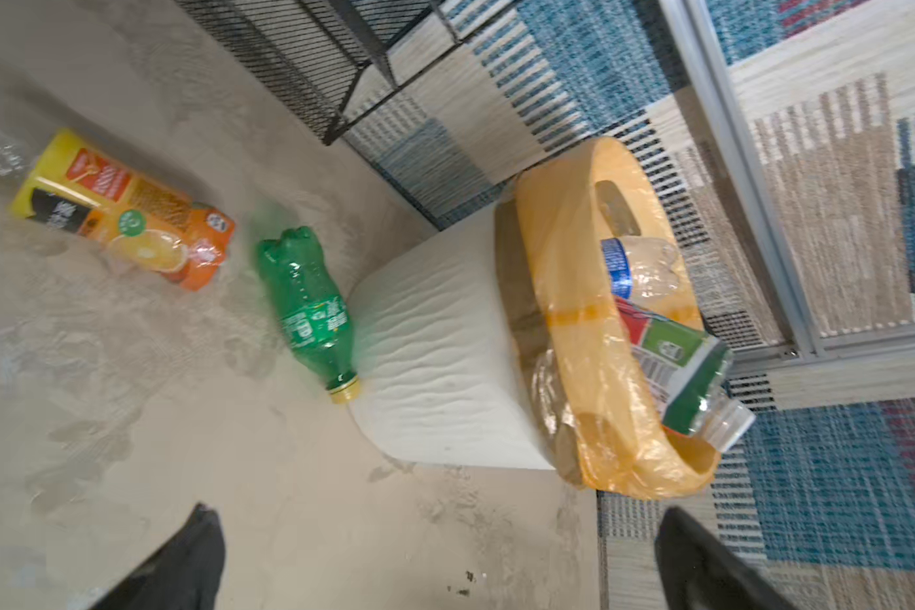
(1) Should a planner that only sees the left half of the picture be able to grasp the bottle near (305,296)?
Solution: Yes
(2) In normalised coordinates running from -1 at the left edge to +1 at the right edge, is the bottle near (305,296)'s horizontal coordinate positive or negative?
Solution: Negative
